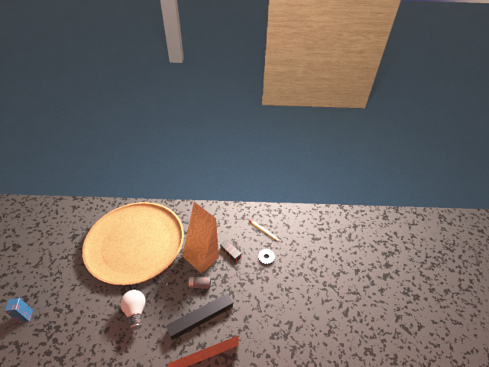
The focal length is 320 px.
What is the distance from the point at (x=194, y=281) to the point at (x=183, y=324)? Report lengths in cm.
9.9

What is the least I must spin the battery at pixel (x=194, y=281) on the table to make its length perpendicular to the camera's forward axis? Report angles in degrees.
2

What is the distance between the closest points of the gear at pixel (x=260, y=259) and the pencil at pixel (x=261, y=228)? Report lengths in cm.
4.0

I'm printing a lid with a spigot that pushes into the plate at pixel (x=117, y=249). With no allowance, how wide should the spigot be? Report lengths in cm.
24.5

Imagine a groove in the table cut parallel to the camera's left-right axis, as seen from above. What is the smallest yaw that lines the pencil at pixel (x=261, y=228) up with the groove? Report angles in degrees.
41

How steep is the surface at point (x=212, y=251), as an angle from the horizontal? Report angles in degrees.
90

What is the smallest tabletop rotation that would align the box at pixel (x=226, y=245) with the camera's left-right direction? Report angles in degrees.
47

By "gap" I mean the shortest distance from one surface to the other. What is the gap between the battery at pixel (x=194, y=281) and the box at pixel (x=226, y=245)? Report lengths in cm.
7.6

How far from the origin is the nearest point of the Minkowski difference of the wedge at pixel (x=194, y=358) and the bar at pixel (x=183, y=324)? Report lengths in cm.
4.2

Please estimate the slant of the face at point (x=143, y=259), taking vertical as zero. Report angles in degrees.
90

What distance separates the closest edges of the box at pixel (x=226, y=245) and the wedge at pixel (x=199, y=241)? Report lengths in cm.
2.1

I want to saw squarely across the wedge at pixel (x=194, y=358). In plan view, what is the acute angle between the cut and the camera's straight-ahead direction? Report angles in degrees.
21

